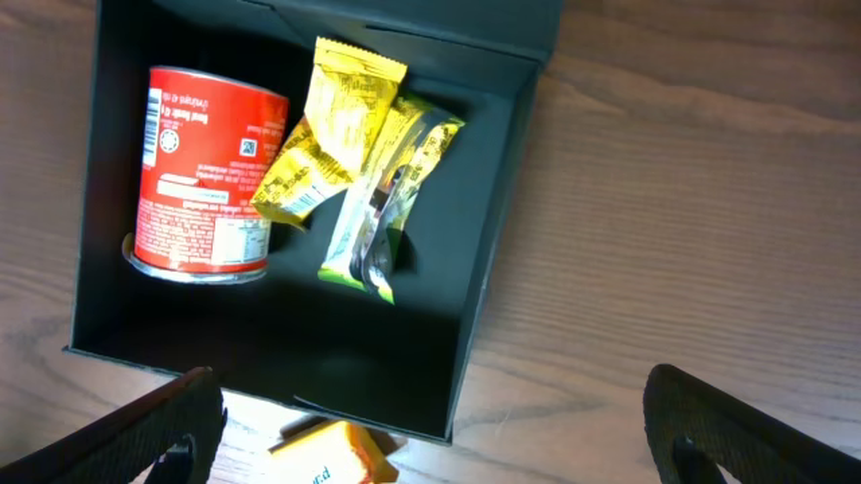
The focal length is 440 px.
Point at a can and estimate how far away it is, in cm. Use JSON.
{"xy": [217, 118], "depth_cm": 20.3}
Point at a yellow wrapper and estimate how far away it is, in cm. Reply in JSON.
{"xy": [357, 78], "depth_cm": 21.8}
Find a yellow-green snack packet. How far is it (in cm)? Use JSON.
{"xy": [420, 128], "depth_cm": 23.2}
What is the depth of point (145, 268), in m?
0.215
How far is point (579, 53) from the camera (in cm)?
24.9
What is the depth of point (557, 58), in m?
0.250
